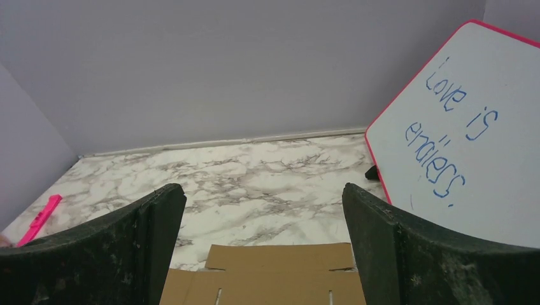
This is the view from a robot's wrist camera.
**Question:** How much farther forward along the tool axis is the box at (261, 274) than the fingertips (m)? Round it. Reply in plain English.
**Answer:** Around 0.06 m forward.

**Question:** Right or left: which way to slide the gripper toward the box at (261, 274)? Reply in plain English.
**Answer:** My answer: left.

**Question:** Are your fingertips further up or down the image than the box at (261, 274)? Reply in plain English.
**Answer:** The fingertips are further up in the image.

